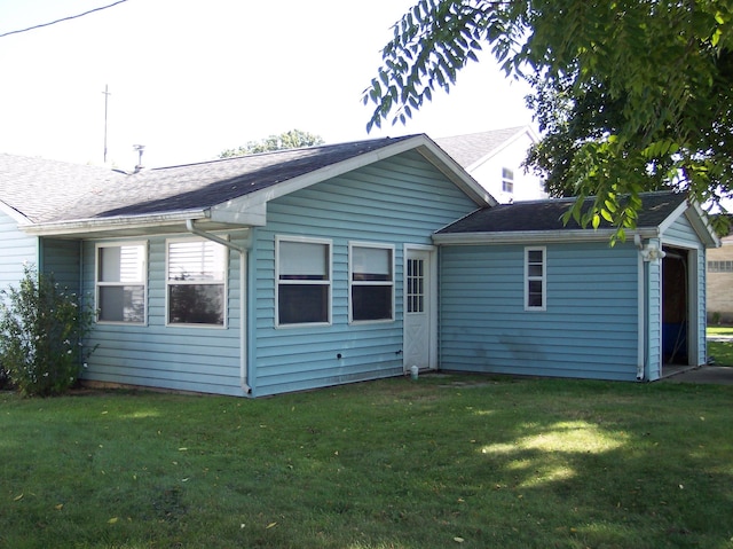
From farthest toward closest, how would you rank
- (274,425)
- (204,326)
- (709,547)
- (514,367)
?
(514,367) > (204,326) > (274,425) > (709,547)

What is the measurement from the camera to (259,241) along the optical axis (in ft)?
34.4

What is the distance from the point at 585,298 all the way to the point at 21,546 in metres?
9.82

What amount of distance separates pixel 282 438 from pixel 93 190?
8.40 meters

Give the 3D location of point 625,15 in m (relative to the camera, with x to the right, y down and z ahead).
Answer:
(1.77, -1.77, 5.21)

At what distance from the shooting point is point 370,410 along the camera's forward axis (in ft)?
30.6

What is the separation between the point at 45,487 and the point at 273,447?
2168 millimetres

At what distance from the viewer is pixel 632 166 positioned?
17.6 feet

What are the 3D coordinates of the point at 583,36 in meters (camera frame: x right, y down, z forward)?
(1.38, -1.51, 4.86)

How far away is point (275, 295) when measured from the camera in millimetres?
10742

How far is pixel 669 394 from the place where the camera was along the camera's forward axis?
35.1 ft

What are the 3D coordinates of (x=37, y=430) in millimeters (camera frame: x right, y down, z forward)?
(-3470, 1642, 8047)

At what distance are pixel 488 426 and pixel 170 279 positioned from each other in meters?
5.52

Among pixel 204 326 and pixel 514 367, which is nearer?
pixel 204 326

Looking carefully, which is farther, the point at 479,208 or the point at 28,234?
the point at 479,208

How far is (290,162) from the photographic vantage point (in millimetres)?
12383

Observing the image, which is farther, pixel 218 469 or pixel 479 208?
pixel 479 208

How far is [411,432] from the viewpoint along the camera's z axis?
7.96 m

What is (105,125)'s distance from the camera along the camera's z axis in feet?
144

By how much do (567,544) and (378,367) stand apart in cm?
812

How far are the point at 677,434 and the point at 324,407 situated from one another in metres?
4.13

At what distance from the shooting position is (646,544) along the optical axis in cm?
473

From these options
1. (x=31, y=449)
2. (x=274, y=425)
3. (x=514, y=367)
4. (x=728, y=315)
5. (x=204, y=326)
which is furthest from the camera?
(x=728, y=315)
